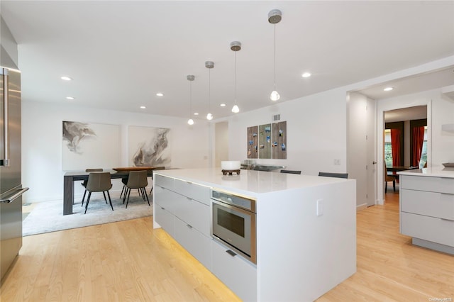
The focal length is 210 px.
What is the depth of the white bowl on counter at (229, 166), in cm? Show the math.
Endpoints: (220, 165), (240, 165)
Real size ≈ 23.1 cm
Size in pixels = 240 - 220 = 20 px
Depth = focal length · real size / size in pixels = 210 · 23.1 / 20 = 242.6 cm
